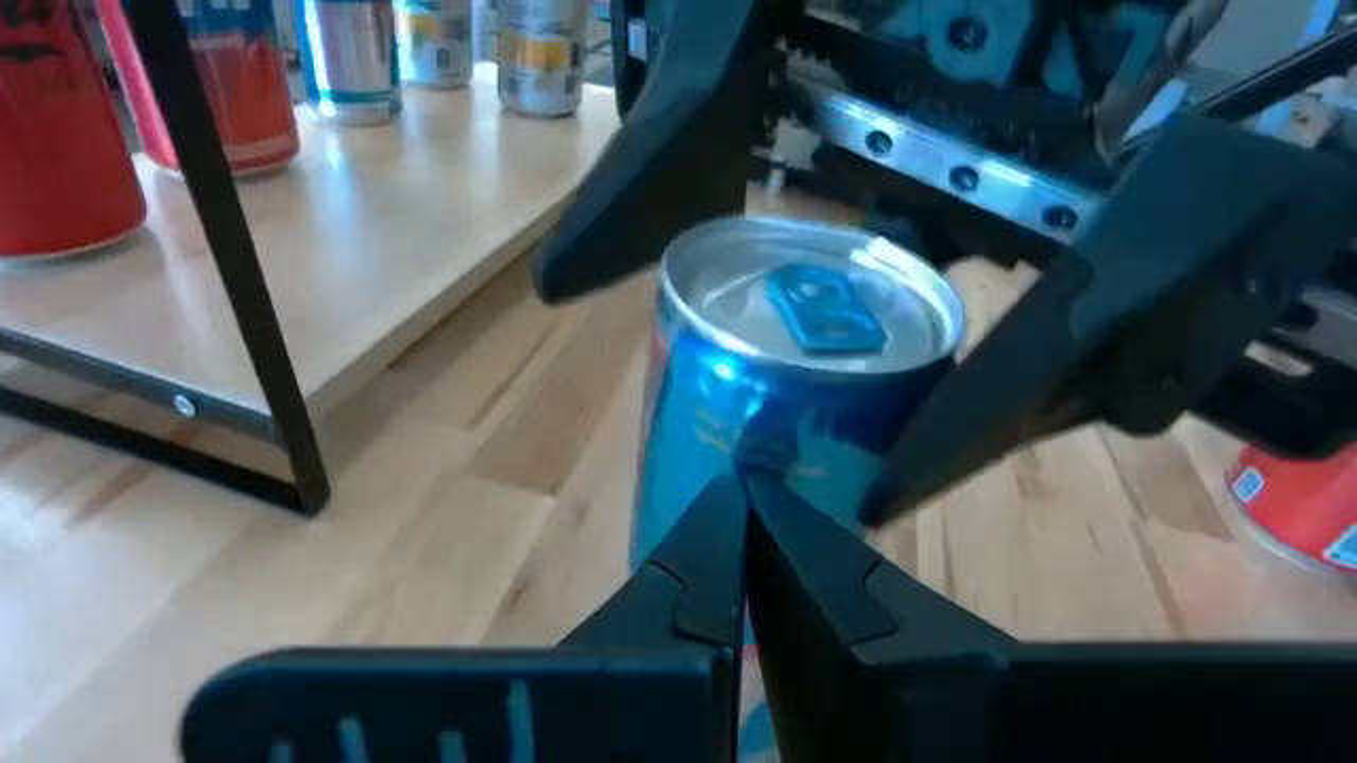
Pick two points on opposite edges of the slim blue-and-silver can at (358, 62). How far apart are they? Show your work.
Actual span ≈ 5.0 cm
Opposite edges: (302, 62), (395, 62)
Span in the image = 395 − 302 = 93 px
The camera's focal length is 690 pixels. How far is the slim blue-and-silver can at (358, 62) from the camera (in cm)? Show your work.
Distance from the camera = focal length × actual span / span in the image = 690 × 5.0 / 93 = 37.1 cm
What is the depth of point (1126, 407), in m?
0.130
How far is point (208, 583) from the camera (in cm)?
20.6
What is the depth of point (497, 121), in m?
0.445
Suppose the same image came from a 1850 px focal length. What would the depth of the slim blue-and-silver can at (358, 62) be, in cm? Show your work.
Distance from the camera = focal length × actual span / span in the image = 1850 × 5.0 / 93 = 99.5 cm
